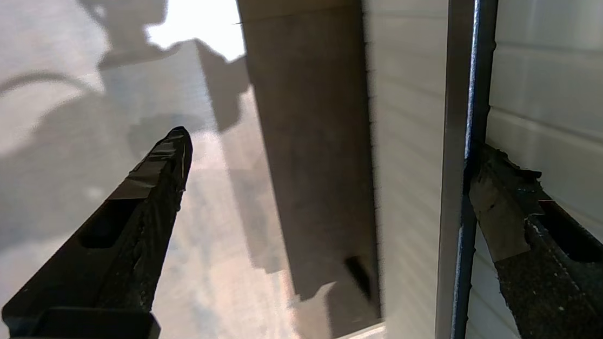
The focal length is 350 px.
Please determine how far apart the spot at (317, 82) and the spot at (307, 265) are. Report lengths in millimeters. Answer: 253 mm
In three-dimensional space, how far apart are the spot at (323, 91) and the spot at (319, 178)? Report lengths in millimeters. Answer: 107 mm
I'd like the distance from the camera to the spot at (319, 178). Report lengths in millimeters. Answer: 431 mm
how far behind the spot at (109, 29), depth-wise, is the spot at (323, 91)? Report lengths in millimeters. Answer: 72 mm
Find the distance between the spot at (307, 265) and the camera. Report lengths in millimeters. Answer: 487 mm
Give an estimate of the distance between the spot at (335, 18) and the spot at (109, 29). Report lengths in millimeters. Answer: 215 mm
